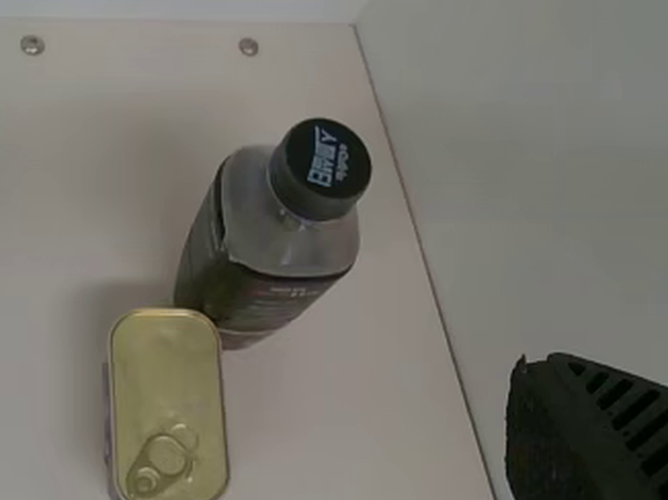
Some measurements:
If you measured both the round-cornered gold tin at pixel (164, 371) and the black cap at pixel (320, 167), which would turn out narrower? The black cap.
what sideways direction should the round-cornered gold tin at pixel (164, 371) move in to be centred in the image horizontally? Right.
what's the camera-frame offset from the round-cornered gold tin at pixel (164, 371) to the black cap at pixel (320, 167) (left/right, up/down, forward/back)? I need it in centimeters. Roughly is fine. 7 centimetres to the right, 9 centimetres up and 7 centimetres back.
